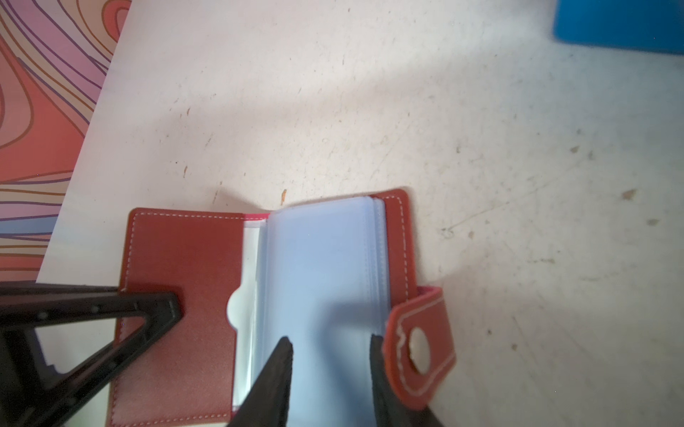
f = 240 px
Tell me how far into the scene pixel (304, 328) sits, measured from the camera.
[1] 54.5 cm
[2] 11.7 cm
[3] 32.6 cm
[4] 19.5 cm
2
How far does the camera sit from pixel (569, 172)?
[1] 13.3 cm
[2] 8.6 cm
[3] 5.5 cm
2
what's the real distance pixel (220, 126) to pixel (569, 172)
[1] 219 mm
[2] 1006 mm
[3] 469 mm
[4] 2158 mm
1
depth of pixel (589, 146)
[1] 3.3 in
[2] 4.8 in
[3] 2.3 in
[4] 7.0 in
1
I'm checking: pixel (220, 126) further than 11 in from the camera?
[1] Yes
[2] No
2
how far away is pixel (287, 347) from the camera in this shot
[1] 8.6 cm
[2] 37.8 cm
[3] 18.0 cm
1
